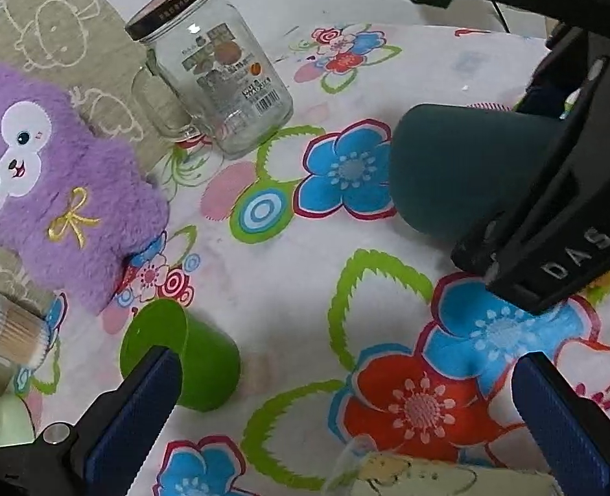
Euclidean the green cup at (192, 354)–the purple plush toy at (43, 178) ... 7 in
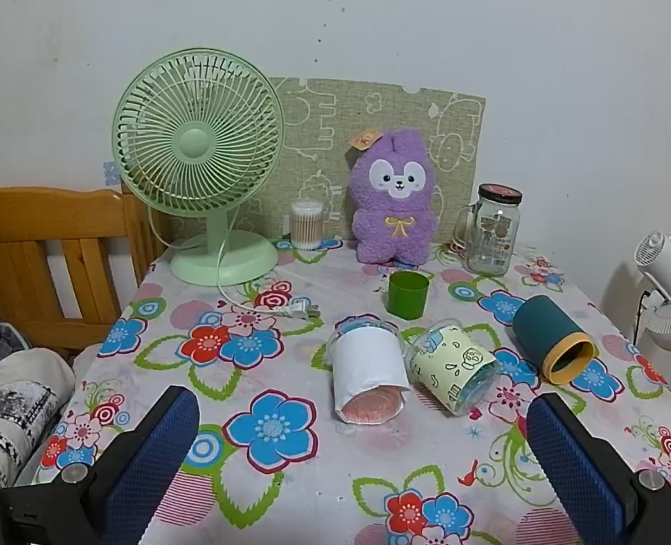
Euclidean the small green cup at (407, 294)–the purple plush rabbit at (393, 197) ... 7 in
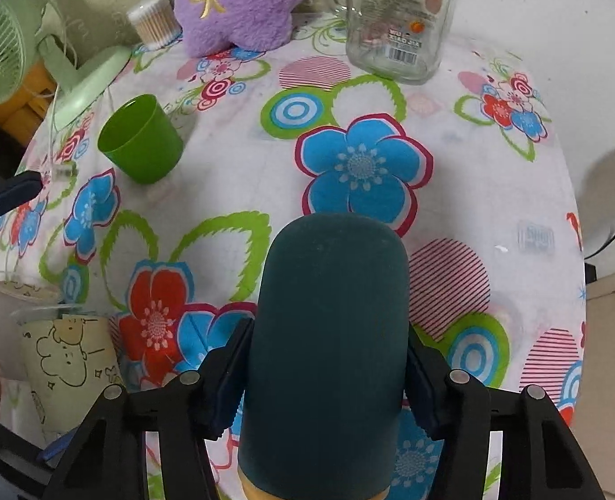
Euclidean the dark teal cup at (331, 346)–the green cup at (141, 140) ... 6 in
